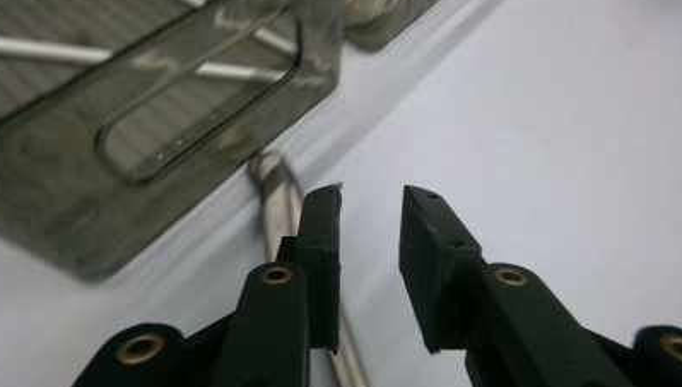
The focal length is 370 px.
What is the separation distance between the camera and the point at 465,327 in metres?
0.078

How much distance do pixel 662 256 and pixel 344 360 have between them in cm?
14.5

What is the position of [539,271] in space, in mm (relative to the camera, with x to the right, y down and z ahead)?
(83, 33, 156)

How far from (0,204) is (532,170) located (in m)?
0.201

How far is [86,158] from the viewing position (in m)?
0.104

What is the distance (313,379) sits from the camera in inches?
5.15

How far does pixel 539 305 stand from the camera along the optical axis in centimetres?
6.2

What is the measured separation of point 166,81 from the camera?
111mm

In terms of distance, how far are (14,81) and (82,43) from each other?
40mm

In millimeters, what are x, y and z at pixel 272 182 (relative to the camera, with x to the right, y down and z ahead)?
(-31, -5, 166)

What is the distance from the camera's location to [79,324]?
138 millimetres

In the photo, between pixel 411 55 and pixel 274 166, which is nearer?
pixel 274 166

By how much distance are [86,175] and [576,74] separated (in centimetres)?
24.5

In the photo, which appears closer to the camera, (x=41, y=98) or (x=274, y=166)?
(x=41, y=98)

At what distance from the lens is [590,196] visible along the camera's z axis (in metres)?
0.175

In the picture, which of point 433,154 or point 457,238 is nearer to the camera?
point 457,238

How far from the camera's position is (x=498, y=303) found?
6.3cm
